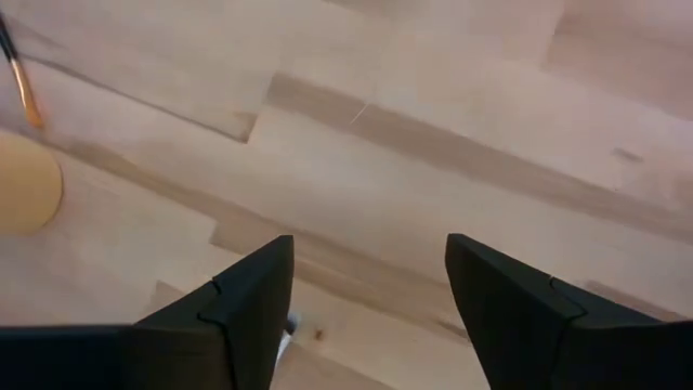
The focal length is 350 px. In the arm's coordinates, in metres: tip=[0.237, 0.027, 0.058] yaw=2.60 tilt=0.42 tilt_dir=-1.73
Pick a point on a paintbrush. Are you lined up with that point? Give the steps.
Paintbrush: pixel (33, 113)
Going straight down, the gripper lands at: (388, 231)
Error right in the image ~ -0.212 m
Error up in the image ~ 0.067 m
Image right, in the arm's axes = (cos(yaw), sin(yaw)) = (cos(2.60), sin(2.60)) = (-0.857, 0.516)
Image up, in the arm's axes = (-sin(yaw), cos(yaw)) = (-0.516, -0.857)
Move = error right * image right + error up * image up = -0.212 * (-0.857, 0.516) + 0.067 * (-0.516, -0.857) = (0.147, -0.167) m
New position = tip + move = (0.237, 0.027) + (0.147, -0.167) = (0.384, -0.140) m
Distance to move = sqrt(0.147**2 + (-0.167)**2) = 0.222 m
Lined up (within 0.02 m)? 0.222 >= 0.02, so no
